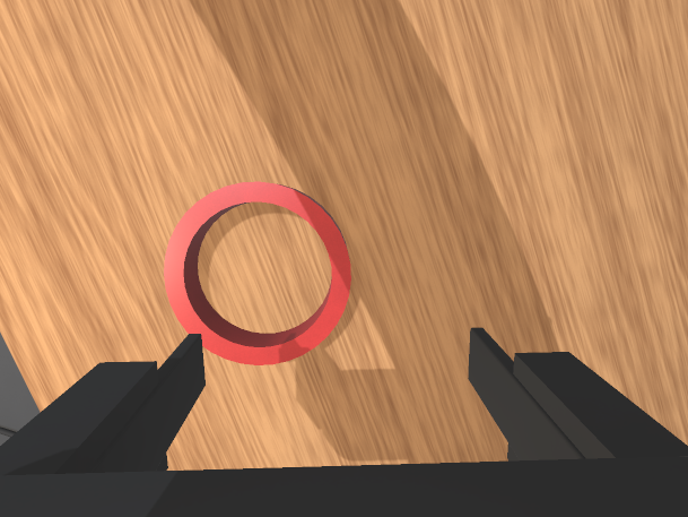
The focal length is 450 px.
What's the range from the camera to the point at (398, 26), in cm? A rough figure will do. 24 cm
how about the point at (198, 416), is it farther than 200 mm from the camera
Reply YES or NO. YES
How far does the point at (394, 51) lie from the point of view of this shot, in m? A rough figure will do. 0.24 m
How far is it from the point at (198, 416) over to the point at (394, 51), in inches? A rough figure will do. 9 in
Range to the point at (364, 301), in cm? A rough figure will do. 26 cm
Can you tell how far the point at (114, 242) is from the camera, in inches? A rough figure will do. 10 in
